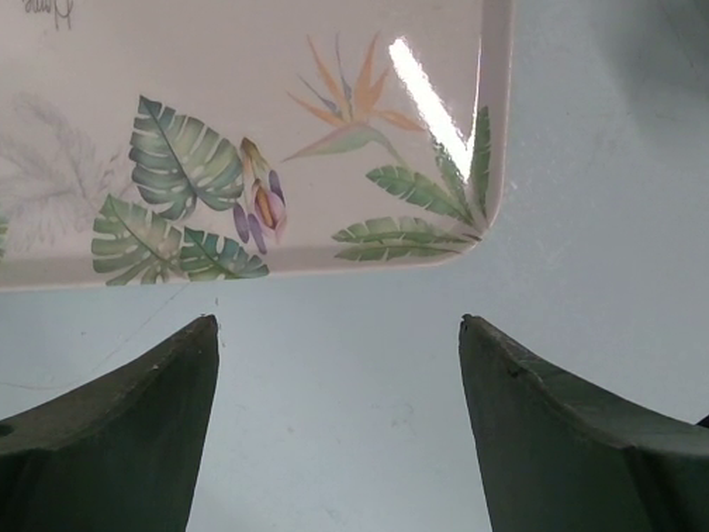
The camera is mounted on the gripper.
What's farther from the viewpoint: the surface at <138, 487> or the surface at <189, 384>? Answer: The surface at <189, 384> is deeper.
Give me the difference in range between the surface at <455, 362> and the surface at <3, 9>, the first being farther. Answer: Close to 4.1 inches.
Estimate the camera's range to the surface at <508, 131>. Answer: I'd say 12.8 inches.
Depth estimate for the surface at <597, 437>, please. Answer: 2.8 inches from the camera.
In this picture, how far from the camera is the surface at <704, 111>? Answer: Close to 13.6 inches.
